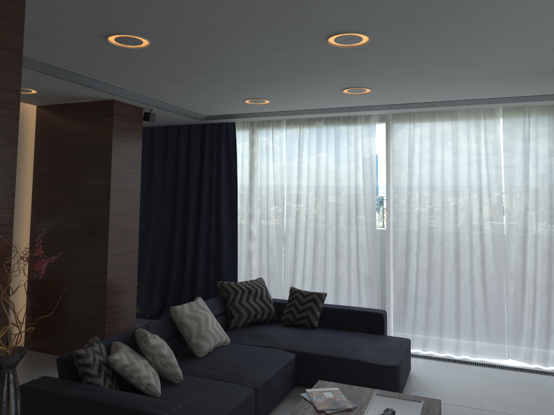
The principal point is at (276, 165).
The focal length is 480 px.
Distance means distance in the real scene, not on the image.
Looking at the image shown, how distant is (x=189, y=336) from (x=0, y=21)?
291 cm

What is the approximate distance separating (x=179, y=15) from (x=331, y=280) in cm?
385

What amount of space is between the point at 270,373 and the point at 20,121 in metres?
3.68

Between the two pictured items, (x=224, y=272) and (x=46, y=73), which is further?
(x=224, y=272)

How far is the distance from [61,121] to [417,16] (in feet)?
12.7

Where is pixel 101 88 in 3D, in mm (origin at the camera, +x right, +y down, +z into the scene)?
(-1561, -679, 4263)

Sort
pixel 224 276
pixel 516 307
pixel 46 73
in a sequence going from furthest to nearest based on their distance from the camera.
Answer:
pixel 224 276 > pixel 516 307 > pixel 46 73

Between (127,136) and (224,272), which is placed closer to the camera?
(127,136)

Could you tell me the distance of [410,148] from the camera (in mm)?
5184

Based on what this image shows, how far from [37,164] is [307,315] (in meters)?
3.22

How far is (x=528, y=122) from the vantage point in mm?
4784

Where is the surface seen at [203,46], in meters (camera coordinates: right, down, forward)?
(-0.47, -0.76, 3.06)

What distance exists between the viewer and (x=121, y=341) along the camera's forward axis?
11.1 ft

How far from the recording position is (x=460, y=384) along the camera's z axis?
416 cm

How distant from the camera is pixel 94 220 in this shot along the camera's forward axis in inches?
185

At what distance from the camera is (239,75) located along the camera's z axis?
3.75 meters

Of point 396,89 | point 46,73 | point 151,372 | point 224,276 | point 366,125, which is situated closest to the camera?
point 151,372

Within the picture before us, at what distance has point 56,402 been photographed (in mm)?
2631

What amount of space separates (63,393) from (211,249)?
3419 mm

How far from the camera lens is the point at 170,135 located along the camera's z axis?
637cm

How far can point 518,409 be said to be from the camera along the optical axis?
3.67 m

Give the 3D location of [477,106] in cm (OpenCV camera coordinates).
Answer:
(203, -59, 484)

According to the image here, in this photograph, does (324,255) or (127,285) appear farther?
(324,255)
